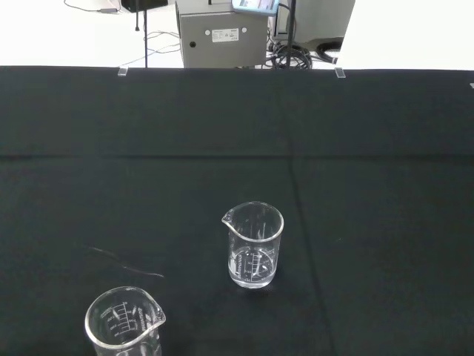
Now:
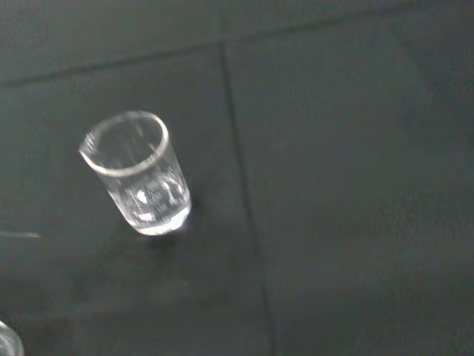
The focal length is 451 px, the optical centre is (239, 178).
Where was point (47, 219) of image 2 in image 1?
[168, 265]
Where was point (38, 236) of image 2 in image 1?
[162, 276]
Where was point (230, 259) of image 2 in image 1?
[306, 316]
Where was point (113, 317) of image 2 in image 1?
[224, 343]
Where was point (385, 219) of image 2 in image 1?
[413, 305]
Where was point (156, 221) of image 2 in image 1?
[252, 279]
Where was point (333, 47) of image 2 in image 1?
[372, 175]
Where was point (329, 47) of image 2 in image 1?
[369, 175]
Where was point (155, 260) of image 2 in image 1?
[252, 308]
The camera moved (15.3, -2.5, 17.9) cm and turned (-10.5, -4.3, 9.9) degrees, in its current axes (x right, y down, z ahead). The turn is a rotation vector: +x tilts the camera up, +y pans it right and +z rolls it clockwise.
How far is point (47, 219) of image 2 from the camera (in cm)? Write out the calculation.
In image 1: (168, 265)
Lens distortion: small
With the camera's turn undone = (168, 265) rotated by (10.5, 4.3, -9.9) degrees = (212, 189)
Shift in x = 212 − 47 = 165 px
Pixels from centre = 212 − 239 = -27 px
Depth = (focal length × move right − pixels from centre × move ahead) / shift = (451 × 15.3 − (-27) × 17.9) / 165 = (6900.3 − (-483.3)) / 165 = 7383.6 / 165 = 44.7 cm
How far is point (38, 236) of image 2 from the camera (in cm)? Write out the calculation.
In image 1: (162, 276)
Lens distortion: small
With the camera's turn undone = (162, 276) rotated by (10.5, 4.3, -9.9) degrees = (208, 200)
Shift in x = 208 − 38 = 170 px
Pixels from centre = 208 − 239 = -31 px
Depth = (focal length × move right − pixels from centre × move ahead) / shift = (451 × 15.3 − (-31) × 17.9) / 170 = (6900.3 − (-554.9)) / 170 = 7455.2 / 170 = 43.9 cm
